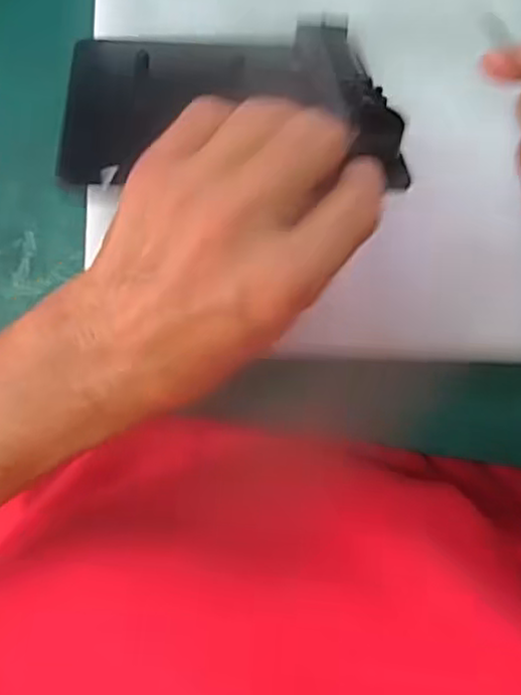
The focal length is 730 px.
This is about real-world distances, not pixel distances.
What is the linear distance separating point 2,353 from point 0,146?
0.441 feet

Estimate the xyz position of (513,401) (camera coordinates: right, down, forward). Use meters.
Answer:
(0.128, 0.025, 0.384)

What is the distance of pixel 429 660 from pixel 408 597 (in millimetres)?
25

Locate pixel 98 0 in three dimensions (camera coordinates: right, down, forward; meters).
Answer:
(-0.078, -0.165, 0.324)

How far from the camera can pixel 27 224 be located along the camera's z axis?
0.346 meters

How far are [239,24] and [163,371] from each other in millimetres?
182

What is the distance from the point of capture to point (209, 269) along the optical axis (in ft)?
0.730

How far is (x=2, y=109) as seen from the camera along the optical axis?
1.105 ft

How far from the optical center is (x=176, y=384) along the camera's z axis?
0.251 meters

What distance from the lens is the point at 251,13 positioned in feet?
1.081

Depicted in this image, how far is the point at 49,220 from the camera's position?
34.7cm

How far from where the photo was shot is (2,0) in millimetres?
331

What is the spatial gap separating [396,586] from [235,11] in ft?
0.836

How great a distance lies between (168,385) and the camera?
251 millimetres

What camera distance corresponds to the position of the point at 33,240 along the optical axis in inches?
13.63

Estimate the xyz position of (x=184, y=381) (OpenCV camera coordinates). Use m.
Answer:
(-0.026, 0.010, 0.251)
